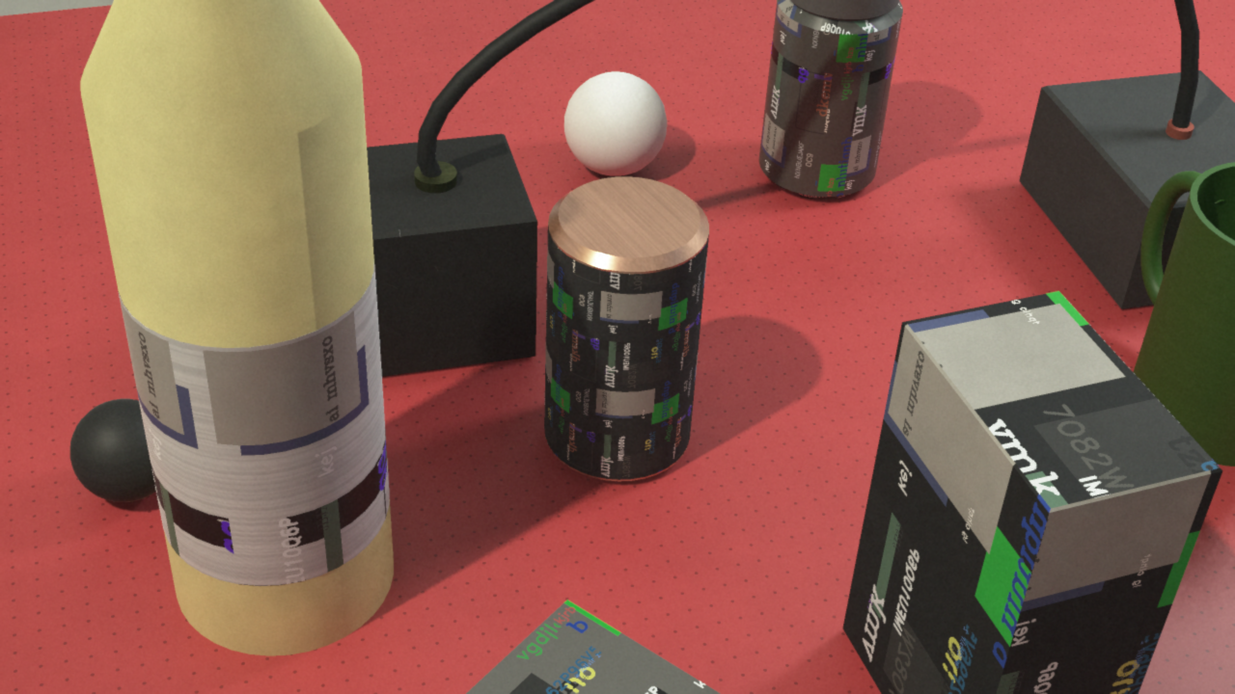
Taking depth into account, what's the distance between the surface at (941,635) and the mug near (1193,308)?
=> 9.0in
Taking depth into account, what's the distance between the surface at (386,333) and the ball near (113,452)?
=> 5.4in
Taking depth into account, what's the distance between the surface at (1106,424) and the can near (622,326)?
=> 8.3in
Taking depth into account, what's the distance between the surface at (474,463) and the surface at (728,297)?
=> 6.9in
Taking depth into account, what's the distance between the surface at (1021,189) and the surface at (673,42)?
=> 9.7in
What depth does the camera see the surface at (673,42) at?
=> 40.6in
